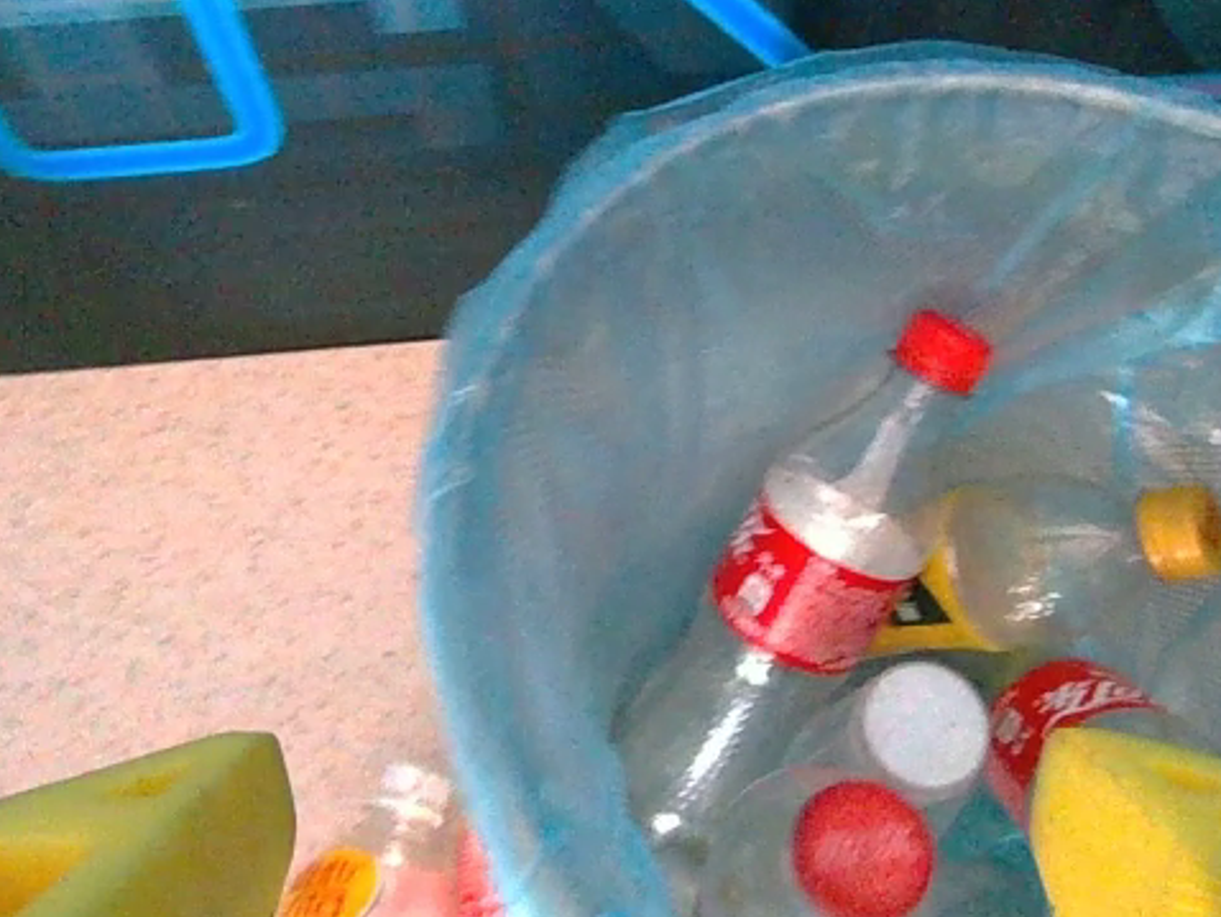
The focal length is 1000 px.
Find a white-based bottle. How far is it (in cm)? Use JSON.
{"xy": [813, 568], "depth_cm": 33.8}
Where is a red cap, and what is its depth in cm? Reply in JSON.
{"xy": [864, 849], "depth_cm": 20.7}
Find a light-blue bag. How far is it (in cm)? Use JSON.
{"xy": [1212, 305], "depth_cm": 28.0}
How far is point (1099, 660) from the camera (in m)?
0.36
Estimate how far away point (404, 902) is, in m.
0.38
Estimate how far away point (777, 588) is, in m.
0.34
